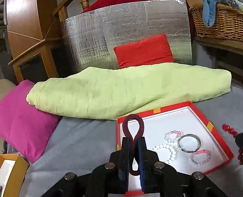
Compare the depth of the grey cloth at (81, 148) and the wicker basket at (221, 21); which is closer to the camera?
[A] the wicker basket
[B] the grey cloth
B
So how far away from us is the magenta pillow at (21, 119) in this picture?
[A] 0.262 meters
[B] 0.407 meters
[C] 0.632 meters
B
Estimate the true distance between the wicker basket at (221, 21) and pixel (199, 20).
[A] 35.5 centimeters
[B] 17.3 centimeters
B
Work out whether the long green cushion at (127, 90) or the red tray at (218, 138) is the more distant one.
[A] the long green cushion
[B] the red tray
A
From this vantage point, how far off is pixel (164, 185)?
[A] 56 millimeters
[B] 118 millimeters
A
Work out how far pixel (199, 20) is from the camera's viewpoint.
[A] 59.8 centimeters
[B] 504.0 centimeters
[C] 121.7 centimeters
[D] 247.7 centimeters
A
